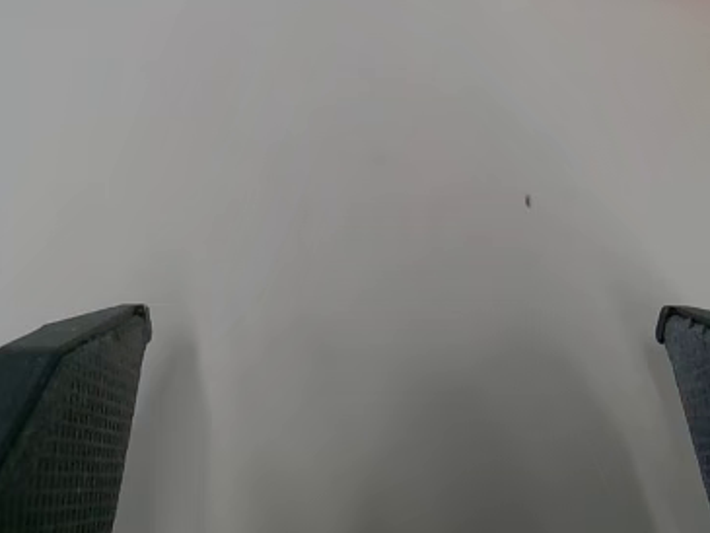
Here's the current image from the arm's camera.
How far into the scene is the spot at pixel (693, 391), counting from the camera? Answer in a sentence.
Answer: The depth of the spot at pixel (693, 391) is 0.094 m.
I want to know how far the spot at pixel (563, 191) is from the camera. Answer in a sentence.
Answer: Seen from the camera, the spot at pixel (563, 191) lies at a depth of 0.139 m.
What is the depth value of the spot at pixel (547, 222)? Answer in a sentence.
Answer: The depth of the spot at pixel (547, 222) is 0.134 m.
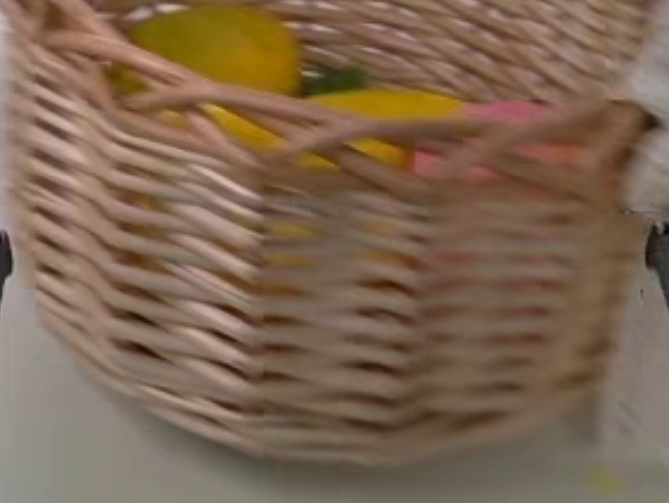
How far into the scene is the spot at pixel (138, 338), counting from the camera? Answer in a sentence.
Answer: The depth of the spot at pixel (138, 338) is 0.224 m.
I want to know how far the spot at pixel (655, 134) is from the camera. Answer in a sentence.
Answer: Seen from the camera, the spot at pixel (655, 134) lies at a depth of 0.194 m.
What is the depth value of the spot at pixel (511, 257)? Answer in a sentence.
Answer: The depth of the spot at pixel (511, 257) is 0.200 m.
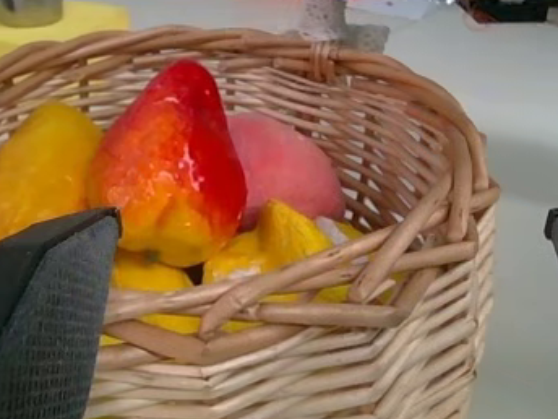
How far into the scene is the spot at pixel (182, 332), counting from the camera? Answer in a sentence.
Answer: The depth of the spot at pixel (182, 332) is 0.126 m.
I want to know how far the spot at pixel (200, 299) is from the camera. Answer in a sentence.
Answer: Seen from the camera, the spot at pixel (200, 299) lies at a depth of 0.124 m.
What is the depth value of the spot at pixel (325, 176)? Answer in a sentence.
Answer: The depth of the spot at pixel (325, 176) is 0.261 m.
